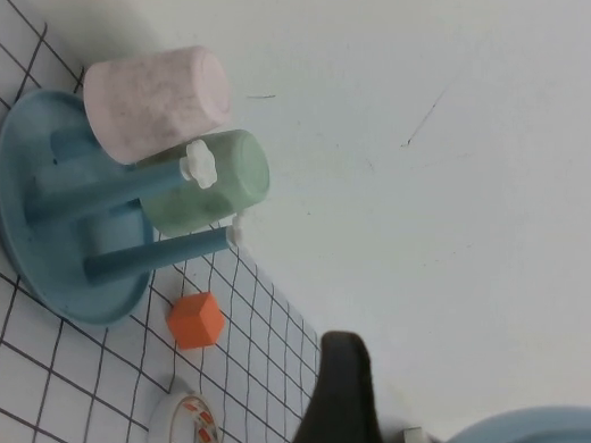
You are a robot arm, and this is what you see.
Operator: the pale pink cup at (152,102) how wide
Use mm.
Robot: Around 67 millimetres, I'd say.
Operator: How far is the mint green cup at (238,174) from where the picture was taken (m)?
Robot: Its depth is about 0.515 metres.
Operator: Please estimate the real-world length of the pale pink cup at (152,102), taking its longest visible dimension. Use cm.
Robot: Looks like 10.3 centimetres.
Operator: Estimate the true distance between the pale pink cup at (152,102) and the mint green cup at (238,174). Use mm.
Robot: Straight line: 82 millimetres.
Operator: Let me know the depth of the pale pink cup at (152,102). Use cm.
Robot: That's 48.1 centimetres.
